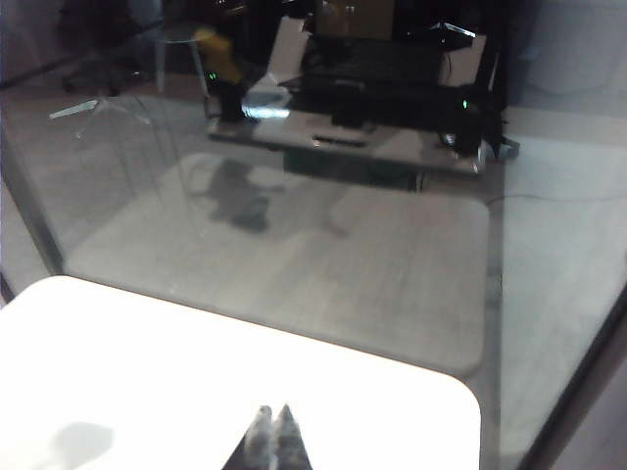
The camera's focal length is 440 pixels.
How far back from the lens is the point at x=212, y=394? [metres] 0.585
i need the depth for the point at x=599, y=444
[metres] 0.534
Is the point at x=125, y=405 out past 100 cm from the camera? No.
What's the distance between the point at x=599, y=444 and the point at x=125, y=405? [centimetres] 58.4
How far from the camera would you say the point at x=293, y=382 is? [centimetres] 60.1
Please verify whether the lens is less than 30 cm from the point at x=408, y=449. No.
